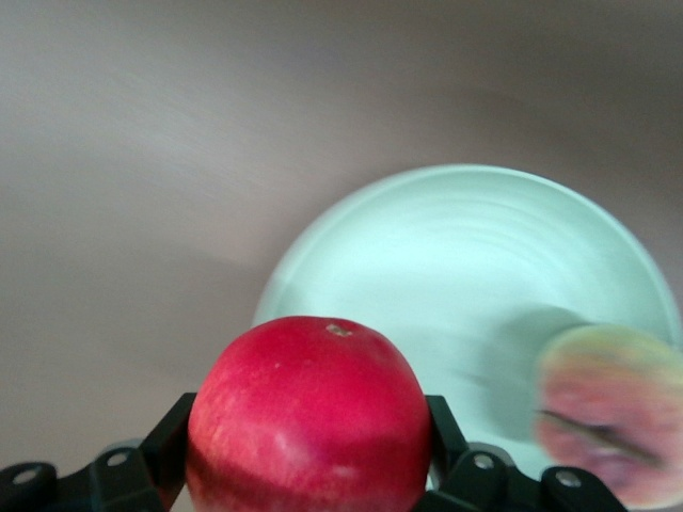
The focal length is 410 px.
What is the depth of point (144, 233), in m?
0.24
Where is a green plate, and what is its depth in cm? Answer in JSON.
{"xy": [467, 261], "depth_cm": 23.6}
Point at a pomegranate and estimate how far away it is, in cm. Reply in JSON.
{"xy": [310, 416], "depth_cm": 11.3}
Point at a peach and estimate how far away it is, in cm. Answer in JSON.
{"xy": [610, 379], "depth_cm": 18.3}
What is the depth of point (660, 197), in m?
0.23
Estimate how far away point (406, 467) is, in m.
0.12
